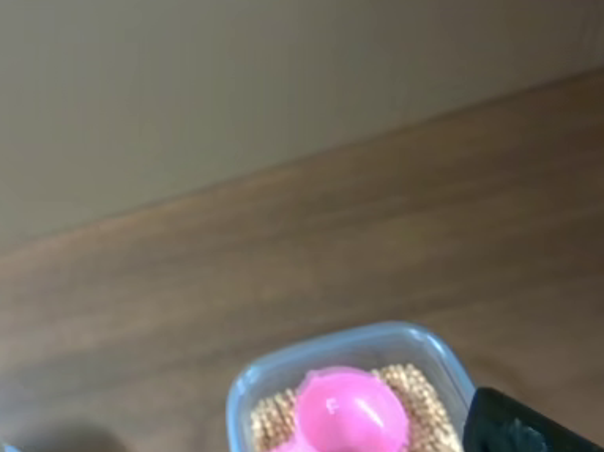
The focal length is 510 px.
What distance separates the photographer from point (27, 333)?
50.0 centimetres

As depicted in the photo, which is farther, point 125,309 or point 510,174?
point 510,174

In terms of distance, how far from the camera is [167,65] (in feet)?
1.635

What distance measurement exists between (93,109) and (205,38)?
0.137m

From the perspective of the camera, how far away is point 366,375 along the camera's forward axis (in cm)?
37.3

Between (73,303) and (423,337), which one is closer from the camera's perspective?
(423,337)

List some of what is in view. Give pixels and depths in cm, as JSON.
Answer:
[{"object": "pink scoop", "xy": [349, 418], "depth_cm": 36.9}]

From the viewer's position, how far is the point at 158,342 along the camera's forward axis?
475 mm

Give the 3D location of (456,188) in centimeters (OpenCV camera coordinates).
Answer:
(15.8, -4.0, 56.4)

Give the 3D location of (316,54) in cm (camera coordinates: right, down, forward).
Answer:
(1.3, -18.0, 54.3)

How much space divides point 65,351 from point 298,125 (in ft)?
1.164

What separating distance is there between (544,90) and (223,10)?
15.80 inches

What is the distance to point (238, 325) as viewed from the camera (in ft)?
1.569

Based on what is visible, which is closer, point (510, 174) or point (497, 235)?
point (497, 235)

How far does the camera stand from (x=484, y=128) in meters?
0.623

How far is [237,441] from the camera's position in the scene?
331mm

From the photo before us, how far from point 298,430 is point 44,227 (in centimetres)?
42.2

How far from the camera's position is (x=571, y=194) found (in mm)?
540
